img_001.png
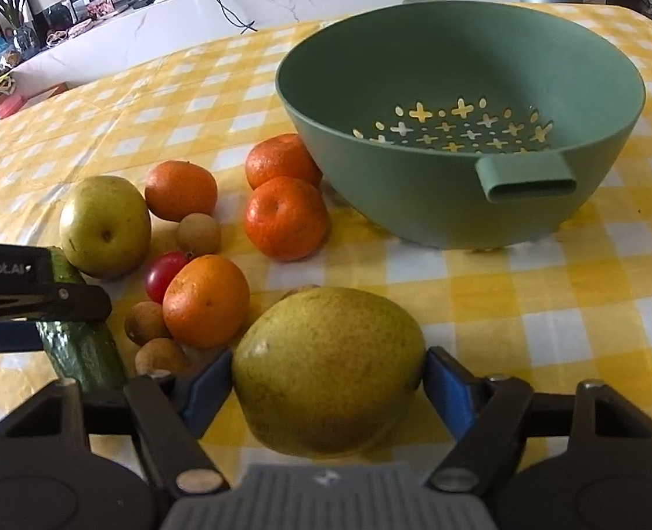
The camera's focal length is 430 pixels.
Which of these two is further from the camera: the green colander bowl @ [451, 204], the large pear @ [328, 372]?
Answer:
The green colander bowl.
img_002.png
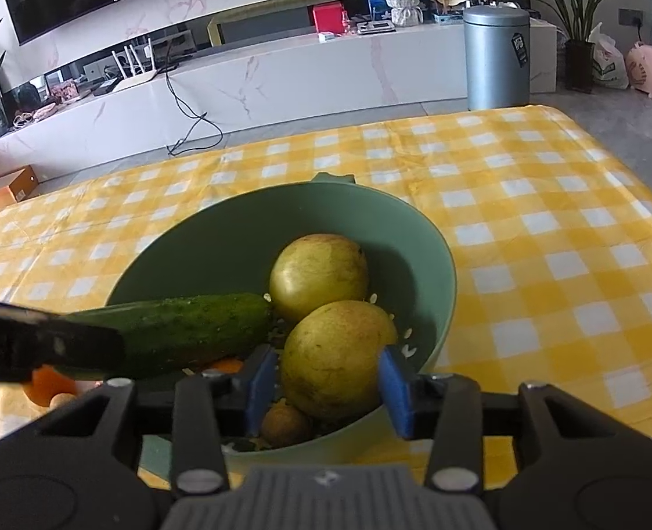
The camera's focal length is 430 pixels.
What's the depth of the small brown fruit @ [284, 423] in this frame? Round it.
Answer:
Roughly 0.21m.
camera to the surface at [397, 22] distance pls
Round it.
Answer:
Roughly 1.59m.
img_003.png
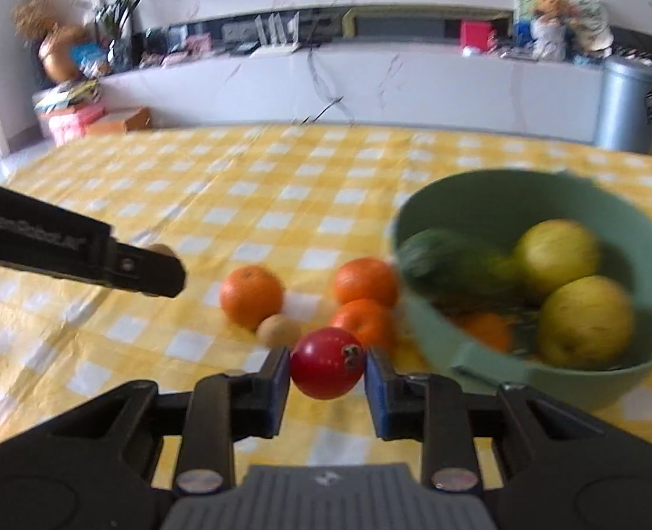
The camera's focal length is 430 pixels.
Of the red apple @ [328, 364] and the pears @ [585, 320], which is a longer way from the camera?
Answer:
The pears.
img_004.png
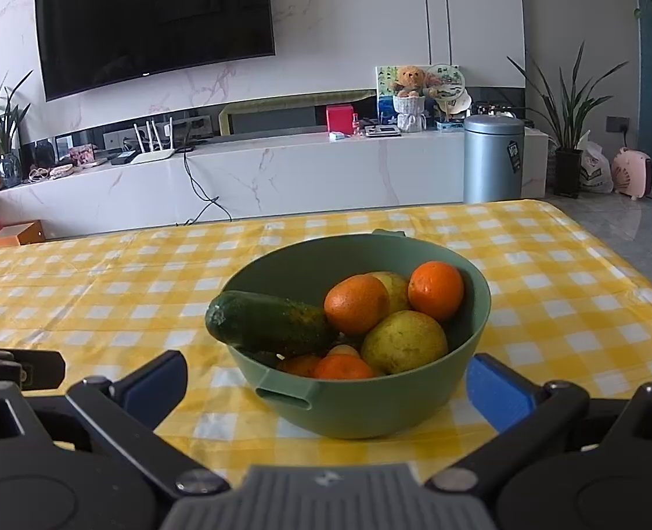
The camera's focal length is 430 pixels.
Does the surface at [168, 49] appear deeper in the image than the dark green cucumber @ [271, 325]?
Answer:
Yes.
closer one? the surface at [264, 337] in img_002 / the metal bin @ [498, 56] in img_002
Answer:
The surface at [264, 337] in img_002.
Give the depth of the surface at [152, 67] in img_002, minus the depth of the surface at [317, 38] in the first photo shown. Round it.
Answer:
1.49m.
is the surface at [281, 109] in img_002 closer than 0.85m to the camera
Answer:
No.
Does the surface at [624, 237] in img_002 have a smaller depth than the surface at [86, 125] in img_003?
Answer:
Yes.
